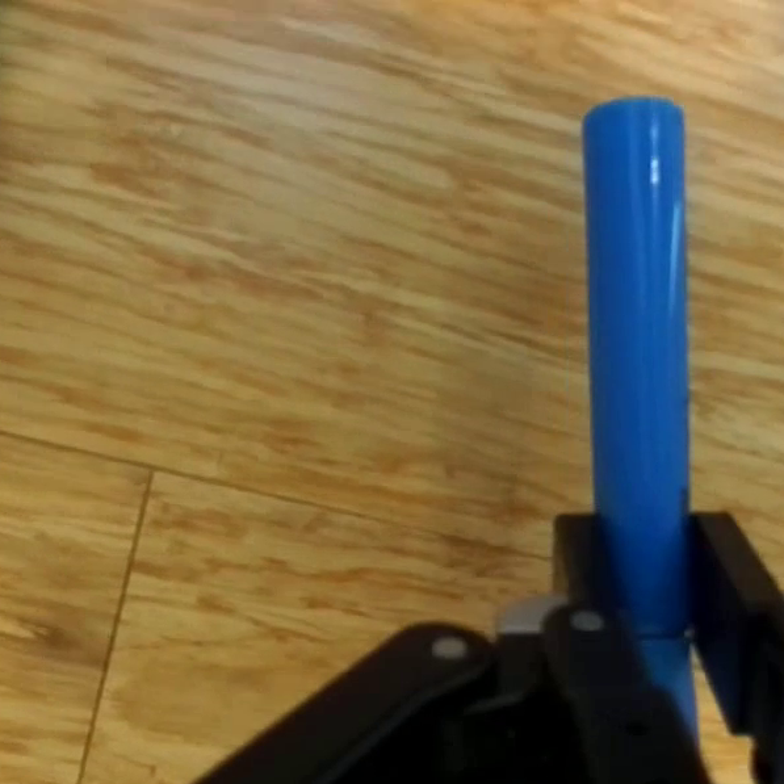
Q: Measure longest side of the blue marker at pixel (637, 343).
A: 0.091 m, roughly.
